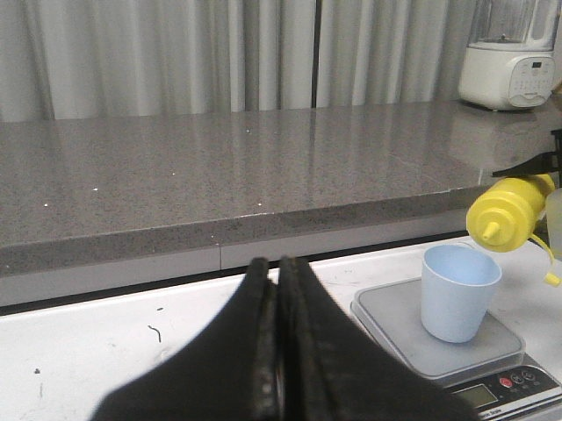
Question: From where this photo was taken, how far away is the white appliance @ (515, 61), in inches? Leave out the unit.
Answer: 45.0

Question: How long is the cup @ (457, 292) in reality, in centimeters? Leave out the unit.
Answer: 10.1

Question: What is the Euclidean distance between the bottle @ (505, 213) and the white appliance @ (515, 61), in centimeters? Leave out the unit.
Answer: 88.0

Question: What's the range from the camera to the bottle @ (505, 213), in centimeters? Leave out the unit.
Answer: 44.0

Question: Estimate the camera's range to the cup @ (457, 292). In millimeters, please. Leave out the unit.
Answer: 419

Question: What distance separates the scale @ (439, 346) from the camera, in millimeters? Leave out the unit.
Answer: 454

